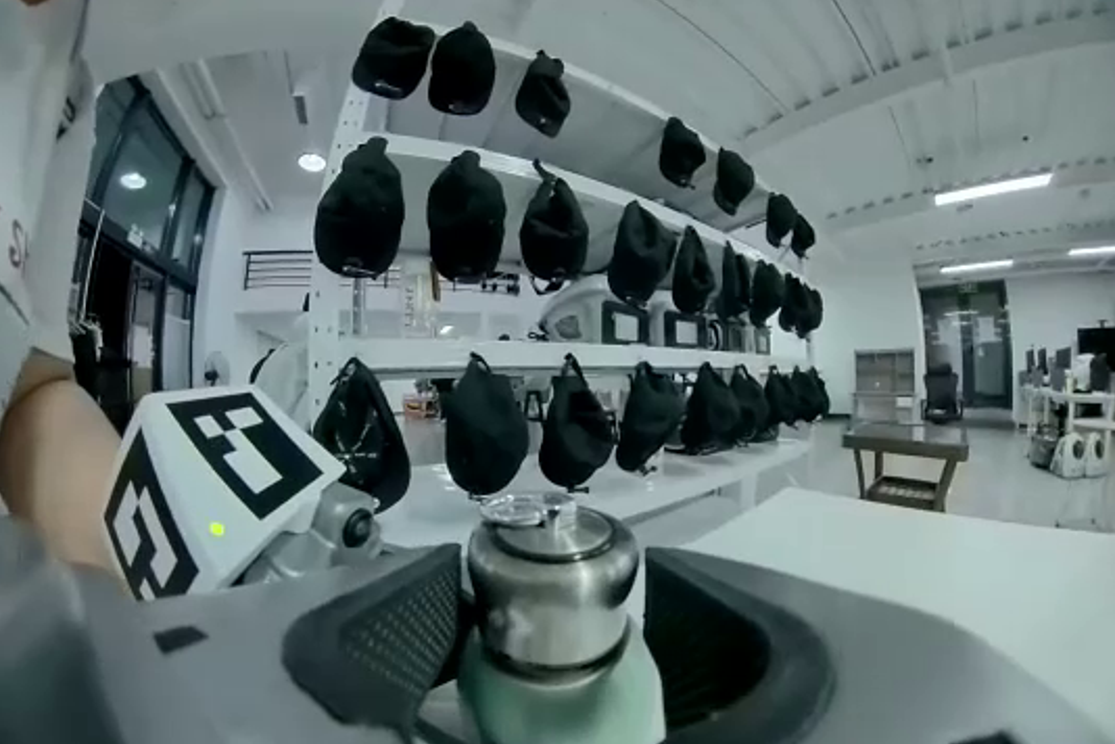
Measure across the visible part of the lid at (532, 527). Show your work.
Real size: about 4.1 cm
Edges: (489, 527), (610, 527)
Size in the image = 610 - 489 = 121 px
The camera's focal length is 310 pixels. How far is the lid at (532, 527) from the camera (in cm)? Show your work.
Depth = focal length * real size / size in the image = 310 * 4.1 / 121 = 10.5 cm
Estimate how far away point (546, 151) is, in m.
1.050
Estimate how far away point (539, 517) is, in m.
0.102
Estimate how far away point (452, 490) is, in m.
0.805
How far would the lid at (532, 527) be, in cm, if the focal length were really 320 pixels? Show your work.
Depth = focal length * real size / size in the image = 320 * 4.1 / 121 = 10.8 cm
